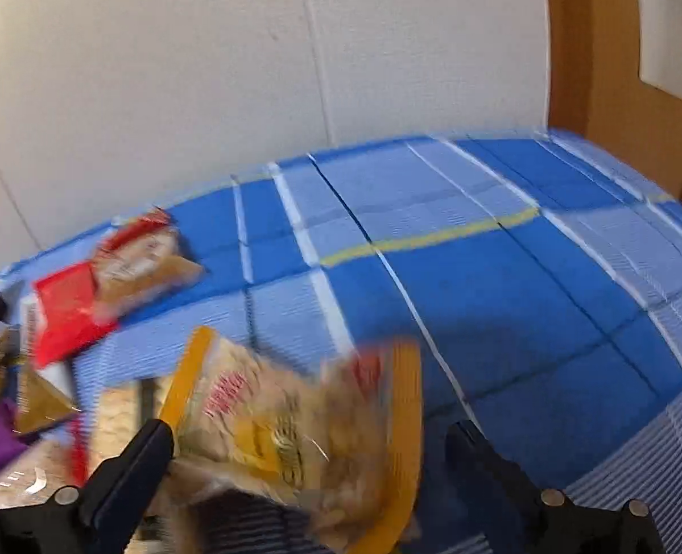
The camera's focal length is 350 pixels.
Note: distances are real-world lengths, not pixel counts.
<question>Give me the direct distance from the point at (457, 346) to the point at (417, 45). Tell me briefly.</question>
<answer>Close to 14.3 inches.</answer>
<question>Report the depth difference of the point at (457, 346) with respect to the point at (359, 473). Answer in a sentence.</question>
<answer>That's about 2.3 inches.</answer>
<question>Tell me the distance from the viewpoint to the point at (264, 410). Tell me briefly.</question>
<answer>About 4.2 inches.</answer>
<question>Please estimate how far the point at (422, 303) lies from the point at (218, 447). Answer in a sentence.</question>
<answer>I get 4.6 inches.</answer>
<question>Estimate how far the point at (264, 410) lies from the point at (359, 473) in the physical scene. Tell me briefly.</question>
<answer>~1.5 inches</answer>
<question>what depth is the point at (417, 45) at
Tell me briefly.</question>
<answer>Roughly 13.5 inches.</answer>
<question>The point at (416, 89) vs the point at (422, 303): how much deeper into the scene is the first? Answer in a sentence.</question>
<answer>It's 8.1 inches farther away.</answer>
